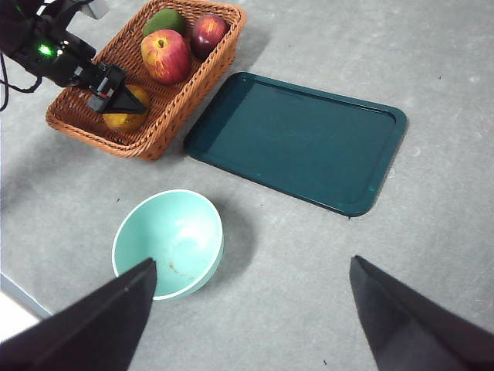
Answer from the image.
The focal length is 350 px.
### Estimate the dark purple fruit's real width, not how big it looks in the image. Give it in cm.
Roughly 6.0 centimetres.

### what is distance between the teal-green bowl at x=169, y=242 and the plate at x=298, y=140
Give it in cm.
The distance is about 20.8 centimetres.

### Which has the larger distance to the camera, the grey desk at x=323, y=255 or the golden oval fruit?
The golden oval fruit is further.

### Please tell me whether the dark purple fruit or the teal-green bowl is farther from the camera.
The dark purple fruit is deeper.

